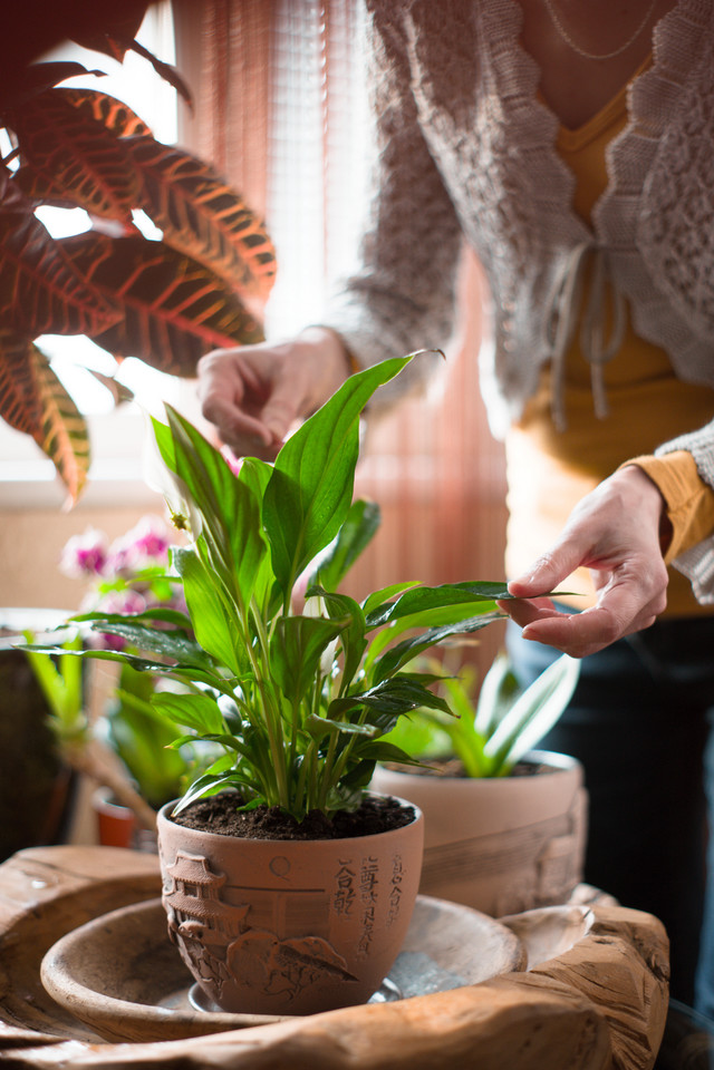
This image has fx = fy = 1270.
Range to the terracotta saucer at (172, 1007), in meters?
About 0.768 m
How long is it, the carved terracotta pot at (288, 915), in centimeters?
About 13.4 cm
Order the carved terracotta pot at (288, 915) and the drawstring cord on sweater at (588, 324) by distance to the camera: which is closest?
The carved terracotta pot
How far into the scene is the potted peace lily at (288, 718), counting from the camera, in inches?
About 29.2 in
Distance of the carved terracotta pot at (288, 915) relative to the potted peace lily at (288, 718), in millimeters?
About 112 mm
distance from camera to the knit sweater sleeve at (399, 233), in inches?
About 41.9 in
